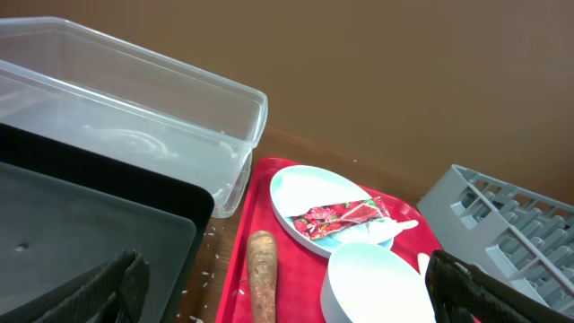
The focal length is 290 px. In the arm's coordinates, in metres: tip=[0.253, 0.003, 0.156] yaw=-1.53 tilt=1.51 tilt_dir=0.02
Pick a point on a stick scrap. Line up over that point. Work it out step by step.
Stick scrap: pixel (261, 274)
Going straight down, the gripper lands: below the image
Gap right in the image ≈ 0.031 m
Gap up in the image ≈ 0.113 m
Image right, in the arm's axes = (cos(yaw), sin(yaw)) = (cos(-1.53), sin(-1.53)) = (0.041, -0.999)
Image up, in the arm's axes = (-sin(yaw), cos(yaw)) = (0.999, 0.041)
Move = gap right × image right + gap up × image up = 0.031 × (0.041, -0.999) + 0.113 × (0.999, 0.041) = (0.114, -0.026) m
New position = tip + move = (0.253, 0.003) + (0.114, -0.026) = (0.367, -0.023) m
Length of the move = √(0.114² + (-0.026)²) = 0.117 m
Lined up already (within 0.02 m)? 0.117 ≥ 0.02, so no
